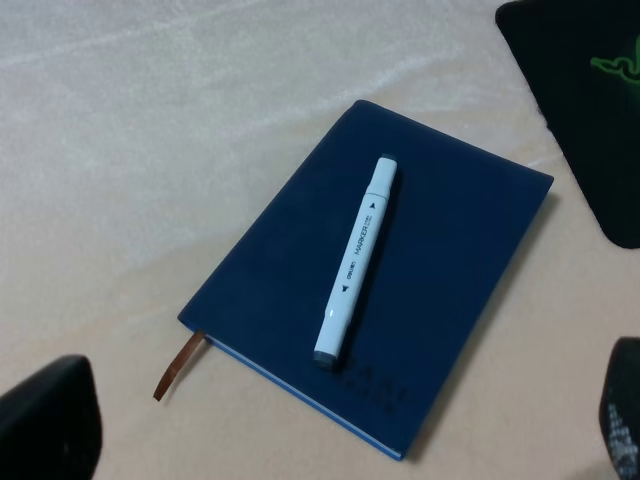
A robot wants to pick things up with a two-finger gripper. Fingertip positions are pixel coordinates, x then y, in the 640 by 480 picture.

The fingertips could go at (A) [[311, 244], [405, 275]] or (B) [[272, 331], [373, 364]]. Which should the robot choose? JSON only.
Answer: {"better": "A", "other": "off_balance"}

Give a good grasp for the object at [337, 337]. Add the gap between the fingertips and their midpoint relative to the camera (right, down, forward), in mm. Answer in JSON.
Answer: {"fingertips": [[329, 247], [389, 263]], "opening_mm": 38, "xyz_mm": [21, 8, 373]}

